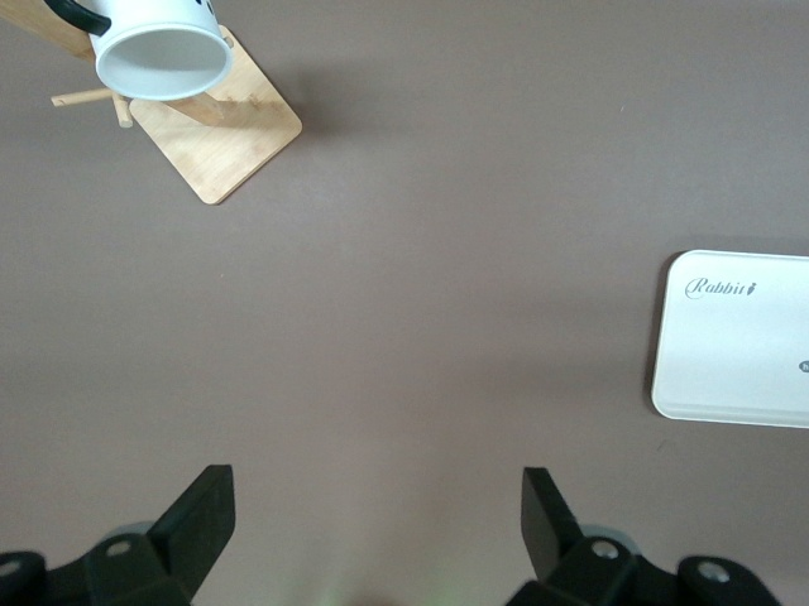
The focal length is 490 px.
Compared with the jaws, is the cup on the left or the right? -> left
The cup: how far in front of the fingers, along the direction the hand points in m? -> 0.233 metres
